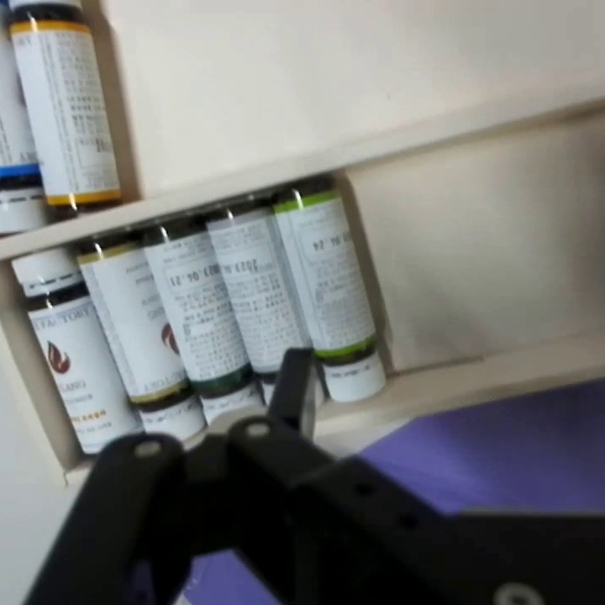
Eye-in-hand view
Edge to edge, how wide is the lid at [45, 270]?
1.4 centimeters
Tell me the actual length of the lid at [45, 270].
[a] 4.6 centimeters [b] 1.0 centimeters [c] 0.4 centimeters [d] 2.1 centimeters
[d]
